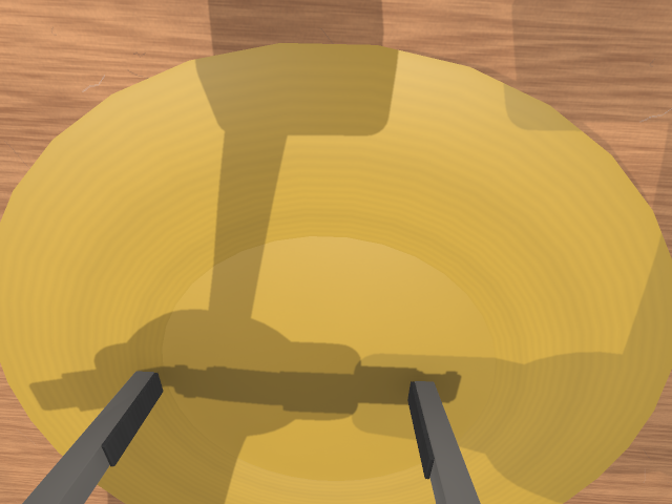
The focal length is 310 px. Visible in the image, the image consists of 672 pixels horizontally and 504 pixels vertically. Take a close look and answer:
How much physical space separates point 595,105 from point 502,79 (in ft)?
0.092

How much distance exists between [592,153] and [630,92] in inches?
1.13

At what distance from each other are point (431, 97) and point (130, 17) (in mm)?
81

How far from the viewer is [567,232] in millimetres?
87

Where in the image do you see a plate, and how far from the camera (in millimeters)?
[335,281], 108 millimeters

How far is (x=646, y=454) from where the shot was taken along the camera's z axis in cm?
14.9

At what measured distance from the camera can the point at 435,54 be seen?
0.267ft

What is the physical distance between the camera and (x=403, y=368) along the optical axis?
0.409ft

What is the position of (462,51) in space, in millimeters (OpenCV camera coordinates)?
(34, -53, 81)

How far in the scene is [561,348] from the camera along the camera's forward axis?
0.109m

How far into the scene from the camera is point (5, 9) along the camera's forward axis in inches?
3.16

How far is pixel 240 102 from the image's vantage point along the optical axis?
0.073 metres

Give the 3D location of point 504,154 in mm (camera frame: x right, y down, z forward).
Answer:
(43, -25, 77)

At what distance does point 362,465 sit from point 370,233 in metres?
0.126

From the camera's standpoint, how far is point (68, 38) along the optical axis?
8.2 centimetres

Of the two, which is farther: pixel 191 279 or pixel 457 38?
pixel 191 279
